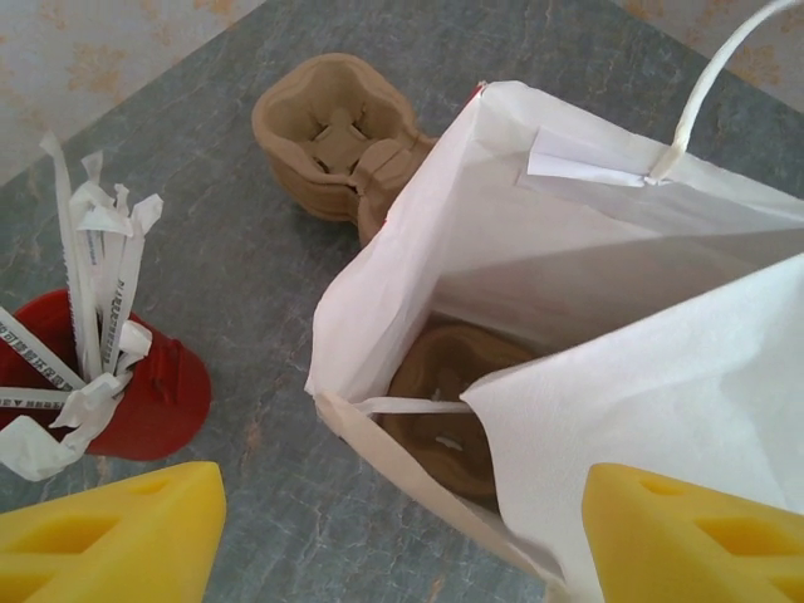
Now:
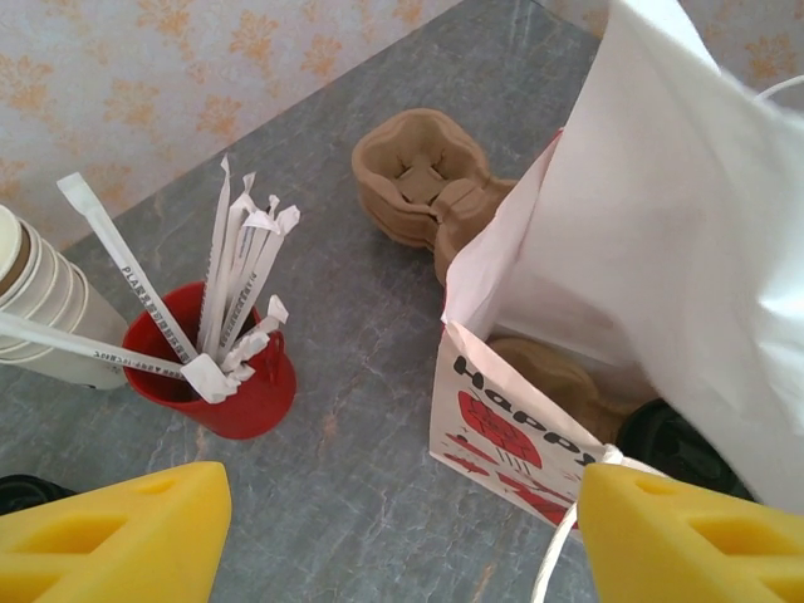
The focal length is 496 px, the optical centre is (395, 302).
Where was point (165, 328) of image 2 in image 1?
[24, 350]
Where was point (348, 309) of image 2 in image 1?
[267, 298]
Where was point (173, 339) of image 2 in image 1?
[39, 362]
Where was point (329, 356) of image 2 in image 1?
[248, 354]
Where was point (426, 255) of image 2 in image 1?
[352, 230]
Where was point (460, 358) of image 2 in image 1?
[342, 438]
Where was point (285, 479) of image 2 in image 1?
hidden
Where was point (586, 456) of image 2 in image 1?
moved
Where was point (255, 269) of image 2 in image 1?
[121, 276]
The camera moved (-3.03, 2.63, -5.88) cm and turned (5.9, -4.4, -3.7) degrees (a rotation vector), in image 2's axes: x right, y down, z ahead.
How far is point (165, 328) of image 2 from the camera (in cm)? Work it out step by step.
Same point in image 1: (24, 350)
Lens distortion: small
With the camera's turn undone = (24, 350) rotated by (-5.9, 4.4, 3.7) degrees = (72, 376)
Disparity in x = 72 - 165 = -93 px
Pixels from centre = 72 - 395 = -323 px
Depth = (focal length * move right - pixels from centre * move ahead) / disparity = (496 * (-3.03) - (-323) * (-5.88)) / (-93) = (-1502.88 - 1899.24) / (-93) = -3402.12 / (-93) = 36.6 cm
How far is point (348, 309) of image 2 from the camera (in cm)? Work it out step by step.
Same point in image 1: (267, 298)
Lens distortion: small
With the camera's turn undone = (267, 298) rotated by (-5.9, 4.4, 3.7) degrees = (305, 342)
Disparity in x = 305 - 348 = -43 px
Pixels from centre = 305 - 395 = -90 px
Depth = (focal length * move right - pixels from centre * move ahead) / disparity = (496 * (-3.03) - (-90) * (-5.88)) / (-43) = (-1502.88 - 529.2) / (-43) = -2032.08 / (-43) = 47.3 cm
